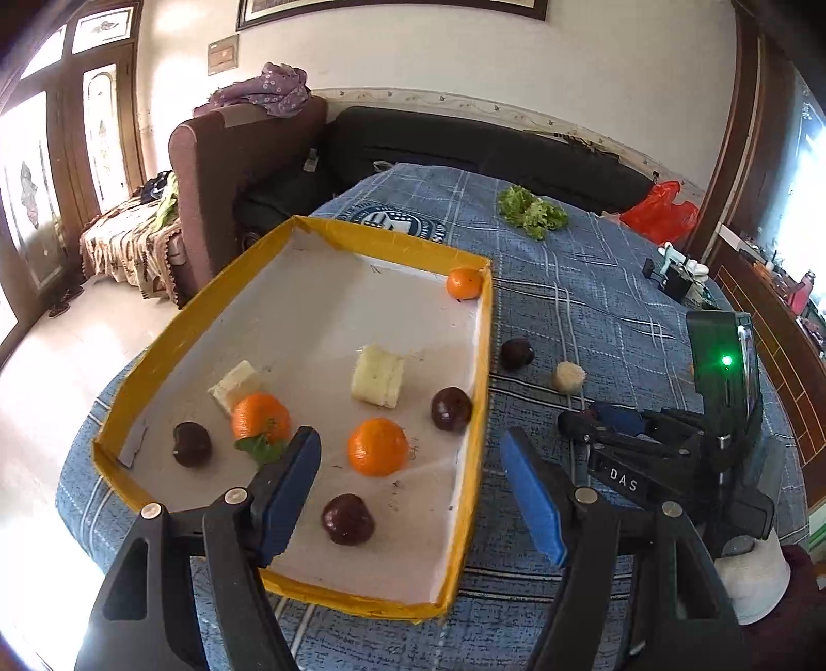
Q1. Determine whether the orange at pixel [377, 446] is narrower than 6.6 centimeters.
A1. Yes.

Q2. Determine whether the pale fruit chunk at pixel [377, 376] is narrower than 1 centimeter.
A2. No.

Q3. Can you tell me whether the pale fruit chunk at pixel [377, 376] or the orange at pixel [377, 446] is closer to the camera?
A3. The orange.

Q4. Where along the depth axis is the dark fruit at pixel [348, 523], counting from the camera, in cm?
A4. 14.2 centimeters.

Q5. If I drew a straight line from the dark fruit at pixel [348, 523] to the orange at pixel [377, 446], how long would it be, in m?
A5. 0.047 meters.

